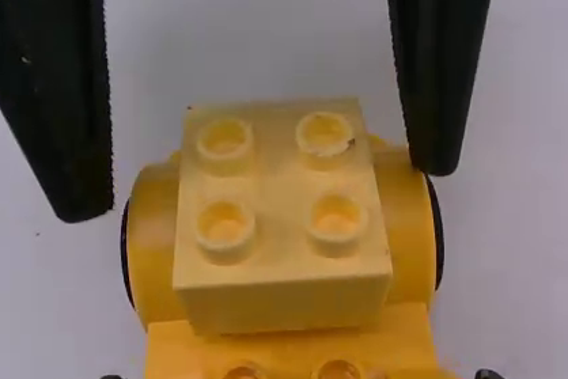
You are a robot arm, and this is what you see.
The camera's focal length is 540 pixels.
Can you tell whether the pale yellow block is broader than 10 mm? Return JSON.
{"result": true}

